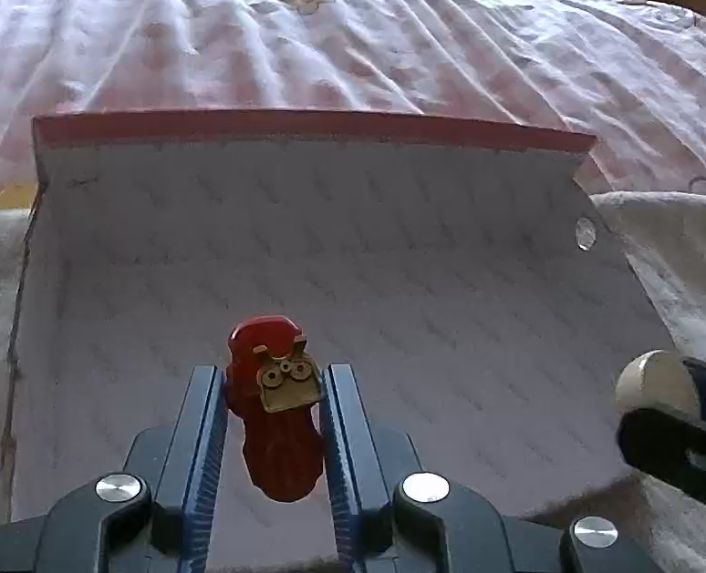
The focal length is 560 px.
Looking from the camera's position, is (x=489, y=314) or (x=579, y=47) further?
(x=579, y=47)

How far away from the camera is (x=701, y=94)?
22.56 inches

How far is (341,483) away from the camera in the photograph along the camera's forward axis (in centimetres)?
8.7

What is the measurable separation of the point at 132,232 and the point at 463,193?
169 millimetres

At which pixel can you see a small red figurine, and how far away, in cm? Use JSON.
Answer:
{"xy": [274, 419], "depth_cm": 11.5}

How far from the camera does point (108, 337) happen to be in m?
0.23

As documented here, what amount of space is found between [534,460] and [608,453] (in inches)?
1.84

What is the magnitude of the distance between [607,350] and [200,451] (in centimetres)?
25.4

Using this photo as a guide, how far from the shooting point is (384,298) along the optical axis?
28.6 cm

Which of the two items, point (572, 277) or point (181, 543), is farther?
point (572, 277)

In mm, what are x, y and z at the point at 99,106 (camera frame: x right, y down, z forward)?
(-170, -122, 339)

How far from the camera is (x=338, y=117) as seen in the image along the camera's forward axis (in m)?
0.23

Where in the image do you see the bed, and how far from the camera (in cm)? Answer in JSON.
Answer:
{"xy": [185, 36], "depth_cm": 39.2}

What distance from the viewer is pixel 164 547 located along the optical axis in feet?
0.24

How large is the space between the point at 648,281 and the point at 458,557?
1.113ft

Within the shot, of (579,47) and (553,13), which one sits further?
(553,13)

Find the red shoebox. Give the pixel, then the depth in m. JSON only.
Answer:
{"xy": [322, 264], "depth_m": 0.292}

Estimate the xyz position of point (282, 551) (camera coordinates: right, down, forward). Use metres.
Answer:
(-0.024, 0.102, 0.196)

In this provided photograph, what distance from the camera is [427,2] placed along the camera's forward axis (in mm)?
534

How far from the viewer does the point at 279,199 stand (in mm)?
260
